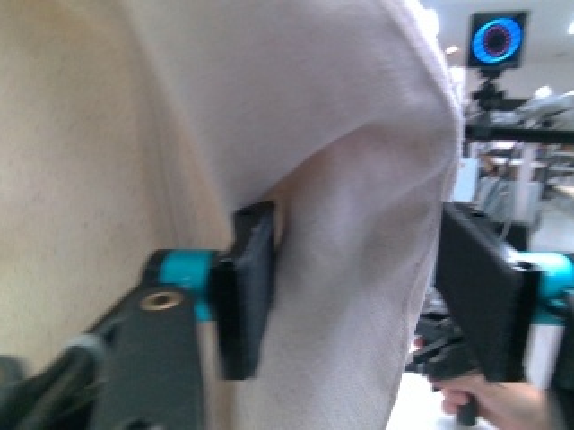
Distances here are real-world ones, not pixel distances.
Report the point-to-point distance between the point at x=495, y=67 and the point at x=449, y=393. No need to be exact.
Around 85 centimetres, point to point.

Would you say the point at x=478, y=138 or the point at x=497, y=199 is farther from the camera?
Looks like the point at x=497, y=199.

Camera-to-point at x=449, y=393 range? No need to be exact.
It's about 41 centimetres away.

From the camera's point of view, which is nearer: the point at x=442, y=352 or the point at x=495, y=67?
That's the point at x=442, y=352.

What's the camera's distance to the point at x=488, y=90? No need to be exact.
I'd estimate 100 centimetres.

